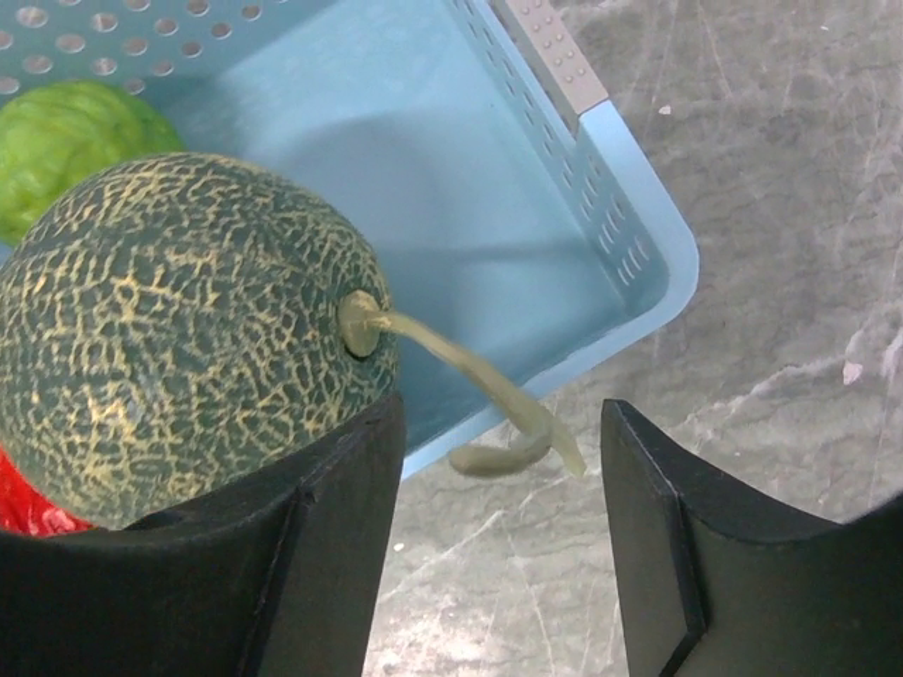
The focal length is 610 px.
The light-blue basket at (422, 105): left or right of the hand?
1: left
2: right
1
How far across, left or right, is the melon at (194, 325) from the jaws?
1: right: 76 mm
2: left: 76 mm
2
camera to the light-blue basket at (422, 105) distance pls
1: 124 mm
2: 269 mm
2
